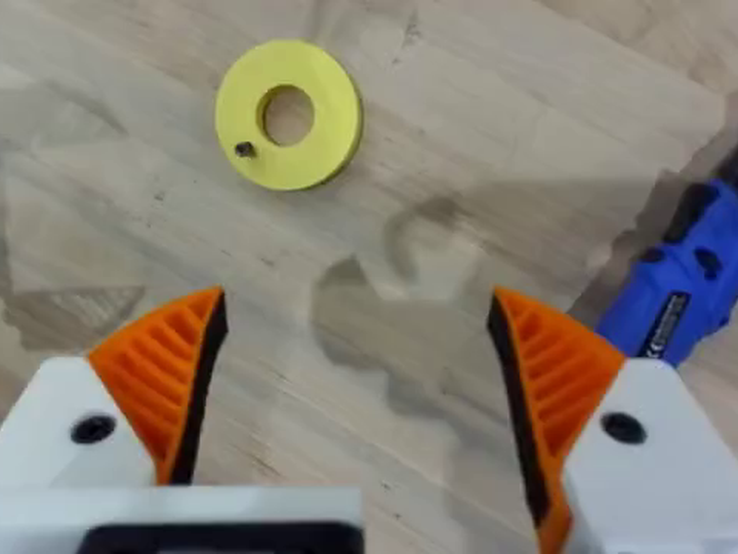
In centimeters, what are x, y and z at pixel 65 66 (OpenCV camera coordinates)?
(-20.4, -14.2, 36.6)

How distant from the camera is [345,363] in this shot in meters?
0.370

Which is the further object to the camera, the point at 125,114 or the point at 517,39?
the point at 125,114

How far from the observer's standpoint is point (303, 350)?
37.2 cm

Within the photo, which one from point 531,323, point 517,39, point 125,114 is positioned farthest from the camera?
point 125,114

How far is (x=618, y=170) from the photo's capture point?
0.337 m

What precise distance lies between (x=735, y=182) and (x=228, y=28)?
30.3cm

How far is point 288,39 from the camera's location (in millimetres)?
348

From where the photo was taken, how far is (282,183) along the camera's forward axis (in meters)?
0.344

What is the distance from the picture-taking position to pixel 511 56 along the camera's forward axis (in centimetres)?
33.6

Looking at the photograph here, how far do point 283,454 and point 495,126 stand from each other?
25.5 cm

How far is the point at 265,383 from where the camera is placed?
37.9 centimetres

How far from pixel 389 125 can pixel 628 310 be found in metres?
0.173

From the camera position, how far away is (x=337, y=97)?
0.333 m

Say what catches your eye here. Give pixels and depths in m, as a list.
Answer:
- yellow disc (286, 114): 0.351 m
- tiny dark screw (245, 148): 0.336 m

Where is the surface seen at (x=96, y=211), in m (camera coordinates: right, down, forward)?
(-0.188, -0.045, 0.376)

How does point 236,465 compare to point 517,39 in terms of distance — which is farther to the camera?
point 236,465

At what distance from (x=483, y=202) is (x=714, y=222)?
0.393 ft
